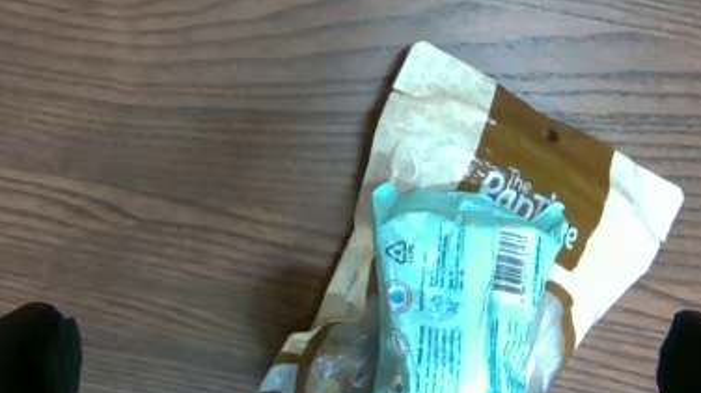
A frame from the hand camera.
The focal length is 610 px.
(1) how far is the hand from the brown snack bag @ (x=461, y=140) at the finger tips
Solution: About 175 mm
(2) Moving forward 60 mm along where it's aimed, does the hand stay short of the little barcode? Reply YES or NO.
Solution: YES
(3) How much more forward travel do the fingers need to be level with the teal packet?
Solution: About 125 mm
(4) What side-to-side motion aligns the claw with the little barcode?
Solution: 63 mm to the right
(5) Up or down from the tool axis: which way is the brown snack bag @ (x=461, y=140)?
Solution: Down
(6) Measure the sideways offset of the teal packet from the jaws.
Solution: 43 mm to the right
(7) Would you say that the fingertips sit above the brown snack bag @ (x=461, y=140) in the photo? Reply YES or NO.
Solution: NO
